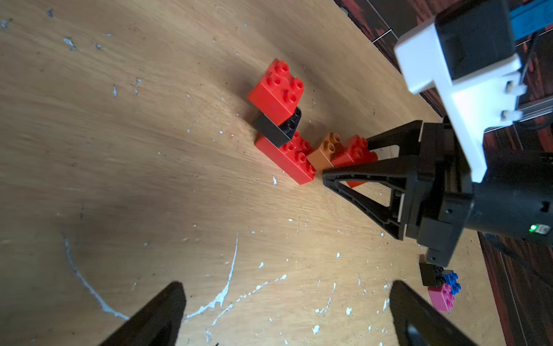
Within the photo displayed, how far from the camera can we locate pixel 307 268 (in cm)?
20.3

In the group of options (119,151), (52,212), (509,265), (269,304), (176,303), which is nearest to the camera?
(176,303)

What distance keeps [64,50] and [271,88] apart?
0.422 feet

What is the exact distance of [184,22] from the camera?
0.188 metres

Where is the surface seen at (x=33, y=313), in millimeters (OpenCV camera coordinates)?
(-112, 61, 101)

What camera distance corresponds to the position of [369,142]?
0.205 meters

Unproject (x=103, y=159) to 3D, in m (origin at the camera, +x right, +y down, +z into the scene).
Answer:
(-0.104, -0.007, 0.130)

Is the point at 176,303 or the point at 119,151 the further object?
the point at 119,151

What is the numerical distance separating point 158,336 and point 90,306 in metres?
0.059

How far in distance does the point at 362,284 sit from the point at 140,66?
0.959 ft

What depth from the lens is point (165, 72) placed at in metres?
0.166

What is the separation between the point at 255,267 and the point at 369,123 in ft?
0.985

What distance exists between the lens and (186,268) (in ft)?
0.467

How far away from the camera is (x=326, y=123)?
0.282m

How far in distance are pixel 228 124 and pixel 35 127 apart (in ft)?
0.374

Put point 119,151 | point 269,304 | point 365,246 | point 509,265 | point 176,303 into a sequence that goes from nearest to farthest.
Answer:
point 176,303, point 119,151, point 269,304, point 365,246, point 509,265

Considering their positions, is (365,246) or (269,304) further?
(365,246)

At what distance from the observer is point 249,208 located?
7.13 inches

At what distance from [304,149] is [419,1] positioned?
1.285 ft

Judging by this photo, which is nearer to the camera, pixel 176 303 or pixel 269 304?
pixel 176 303

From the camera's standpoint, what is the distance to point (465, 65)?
0.099 meters

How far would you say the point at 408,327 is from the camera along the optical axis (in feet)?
0.259

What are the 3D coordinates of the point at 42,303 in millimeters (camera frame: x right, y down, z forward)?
(-111, 57, 103)
